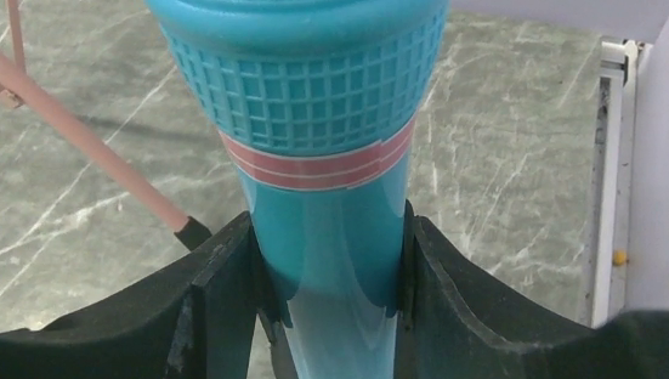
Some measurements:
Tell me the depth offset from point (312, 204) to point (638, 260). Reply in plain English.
The depth gap between point (312, 204) and the farther point (638, 260) is 25.9 cm.
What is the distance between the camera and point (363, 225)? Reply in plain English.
Point (363, 225) lies at roughly 10.3 cm from the camera.
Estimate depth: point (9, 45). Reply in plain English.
The picture puts point (9, 45) at a depth of 51.1 cm.
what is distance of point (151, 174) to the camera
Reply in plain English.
The z-distance from the camera to point (151, 174) is 42.6 cm.
